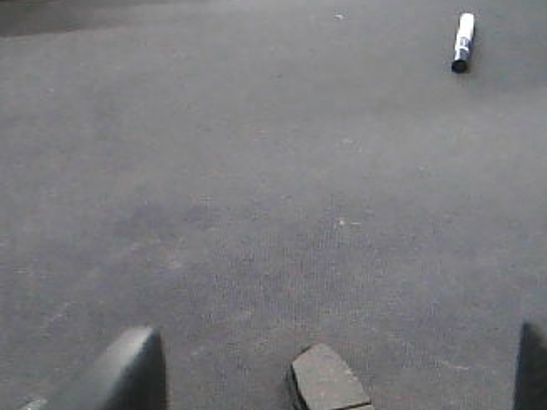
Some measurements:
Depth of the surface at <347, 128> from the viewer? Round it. Roughly 71 cm.
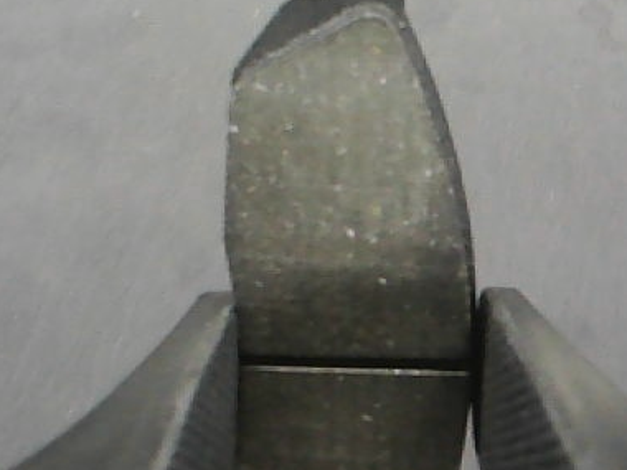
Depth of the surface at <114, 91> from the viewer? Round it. Roughly 45 cm.
